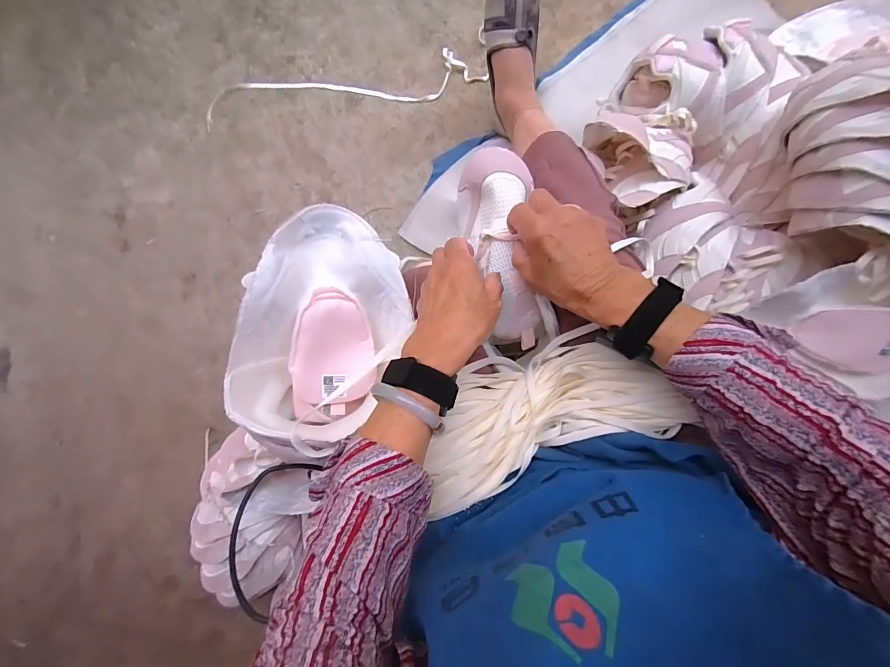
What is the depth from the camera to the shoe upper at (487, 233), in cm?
42.1
